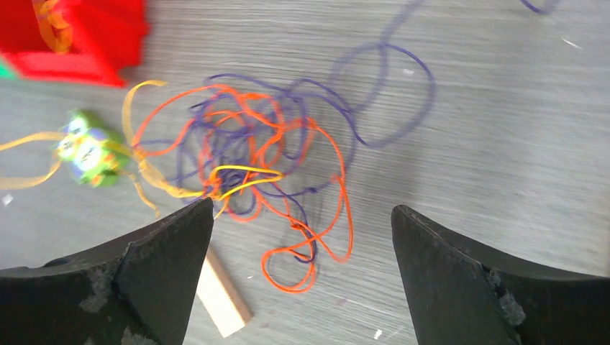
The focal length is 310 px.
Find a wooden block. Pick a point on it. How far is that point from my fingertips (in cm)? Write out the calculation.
Where the fingertips would meet: pixel (300, 208), depth ≈ 14.9 cm
Wooden block: pixel (216, 292), depth ≈ 25.8 cm
Forward = object depth − fingertip depth = 25.8 − 14.9 = 10.9 cm
Right of the fingertips ≈ -7.2 cm
Down from the fingertips ≈ 8.2 cm
Total distance = √(forward² + right² + down²) = √(10.9² + (-7.2)² + 8.2²) = 15.4 cm
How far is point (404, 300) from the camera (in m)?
0.23
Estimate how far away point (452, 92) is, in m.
0.21
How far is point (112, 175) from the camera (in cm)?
29.4
